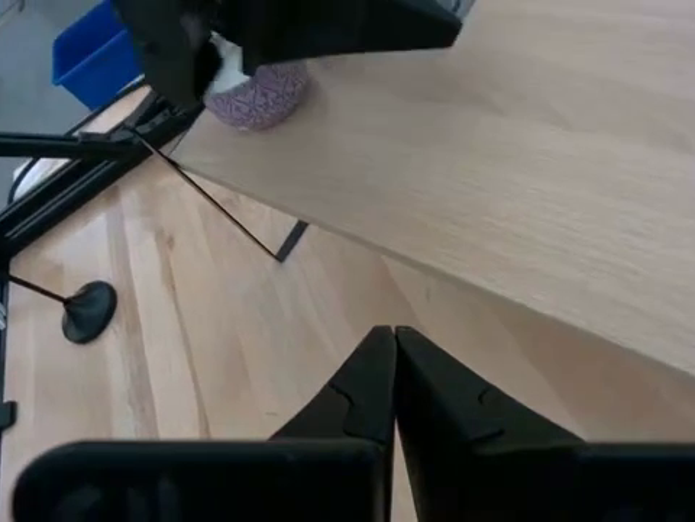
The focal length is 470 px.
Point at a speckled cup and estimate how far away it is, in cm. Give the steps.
Pixel: (259, 102)
Opposite edges: (222, 119), (308, 74)
Apparent size = sqrt((308 - 222)^2 + (119 - 74)^2) = 97 px
Actual size ≈ 5.4 cm
Distance = focal length * actual size / apparent size = 470 * 5.4 / 97 = 26.2 cm
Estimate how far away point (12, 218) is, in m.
0.62
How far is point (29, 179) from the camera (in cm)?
67.4
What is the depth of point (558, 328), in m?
0.16
